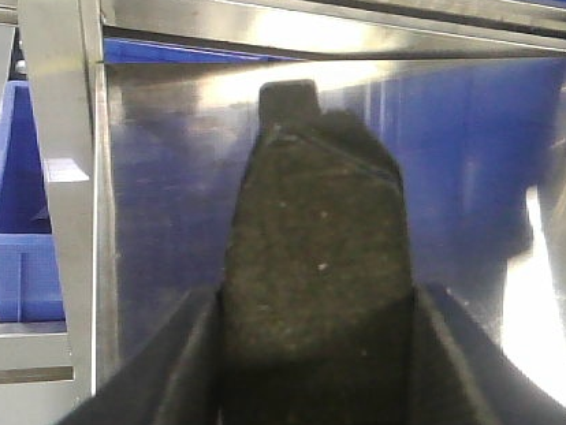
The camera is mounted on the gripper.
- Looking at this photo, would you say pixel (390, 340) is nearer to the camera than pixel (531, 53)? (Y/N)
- Y.
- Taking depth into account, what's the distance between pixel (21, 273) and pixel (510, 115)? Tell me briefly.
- Close to 61.9 centimeters.
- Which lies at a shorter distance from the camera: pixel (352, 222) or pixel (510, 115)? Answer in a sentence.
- Pixel (352, 222) is nearer.
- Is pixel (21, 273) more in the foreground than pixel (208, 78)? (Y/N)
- N.
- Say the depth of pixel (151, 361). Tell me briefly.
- Maybe 9.4 centimeters.
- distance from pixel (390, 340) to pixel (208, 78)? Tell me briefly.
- Somewhere around 50.1 centimeters.
